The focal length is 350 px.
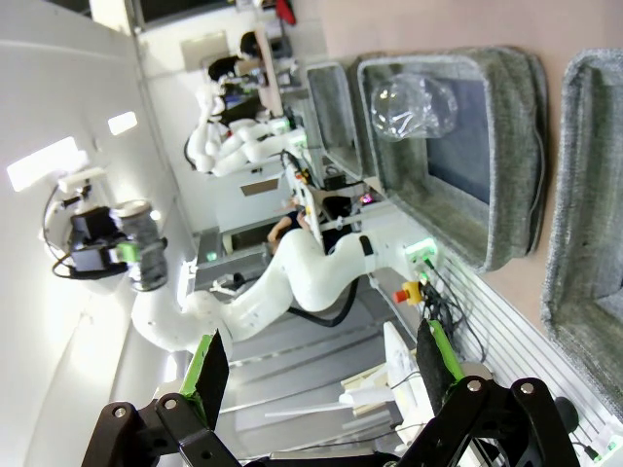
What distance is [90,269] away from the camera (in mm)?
411

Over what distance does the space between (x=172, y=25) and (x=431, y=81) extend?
20.061ft

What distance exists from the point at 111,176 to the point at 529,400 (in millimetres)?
4008

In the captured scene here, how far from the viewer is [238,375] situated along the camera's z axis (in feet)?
12.61

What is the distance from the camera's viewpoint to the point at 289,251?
87.1cm

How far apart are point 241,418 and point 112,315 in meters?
1.69

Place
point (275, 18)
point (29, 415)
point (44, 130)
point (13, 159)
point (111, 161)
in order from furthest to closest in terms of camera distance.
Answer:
point (275, 18), point (111, 161), point (44, 130), point (13, 159), point (29, 415)

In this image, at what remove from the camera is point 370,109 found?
516 mm

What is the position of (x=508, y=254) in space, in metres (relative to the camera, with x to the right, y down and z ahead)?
(0.206, 0.012, 0.330)

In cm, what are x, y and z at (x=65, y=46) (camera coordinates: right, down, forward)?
(-241.2, -194.5, 253.4)

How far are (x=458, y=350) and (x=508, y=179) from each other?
0.76 m

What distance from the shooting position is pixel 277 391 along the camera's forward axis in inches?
142.83

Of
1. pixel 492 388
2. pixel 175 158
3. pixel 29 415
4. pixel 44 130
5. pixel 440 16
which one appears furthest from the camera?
pixel 175 158

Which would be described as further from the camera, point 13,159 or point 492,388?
point 13,159

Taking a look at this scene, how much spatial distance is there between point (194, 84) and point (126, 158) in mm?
2238

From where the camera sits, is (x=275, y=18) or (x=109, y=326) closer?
(x=109, y=326)

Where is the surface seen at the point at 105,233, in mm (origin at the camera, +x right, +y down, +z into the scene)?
(-293, -14, 456)

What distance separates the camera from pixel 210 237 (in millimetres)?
6290

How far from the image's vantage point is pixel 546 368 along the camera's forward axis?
1.773ft

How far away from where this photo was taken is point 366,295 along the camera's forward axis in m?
4.77

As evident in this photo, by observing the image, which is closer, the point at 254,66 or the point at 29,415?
the point at 29,415

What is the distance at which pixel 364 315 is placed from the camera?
4.46 meters

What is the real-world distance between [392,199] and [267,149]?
1.85 meters
